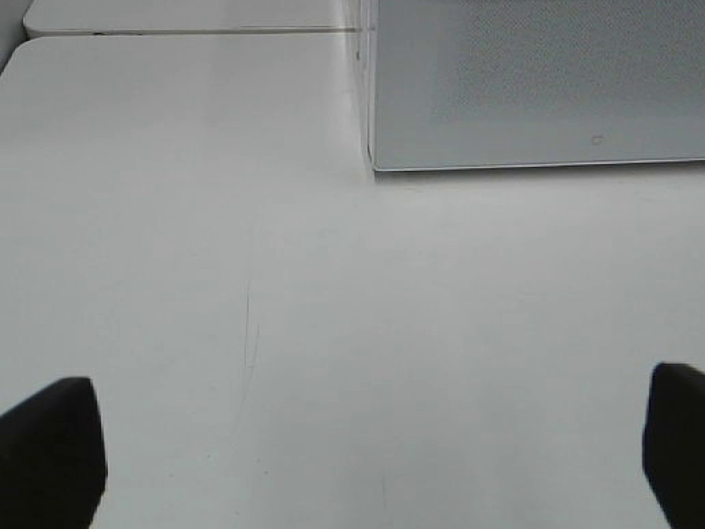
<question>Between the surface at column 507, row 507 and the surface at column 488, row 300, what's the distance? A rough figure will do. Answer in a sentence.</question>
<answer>A string stretched from the surface at column 507, row 507 to the surface at column 488, row 300 would measure 14 centimetres.</answer>
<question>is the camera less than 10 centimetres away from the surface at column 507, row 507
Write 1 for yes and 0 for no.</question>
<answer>0</answer>
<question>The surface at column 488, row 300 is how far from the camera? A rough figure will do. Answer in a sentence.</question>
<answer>The surface at column 488, row 300 has a depth from the camera of 46 centimetres.</answer>
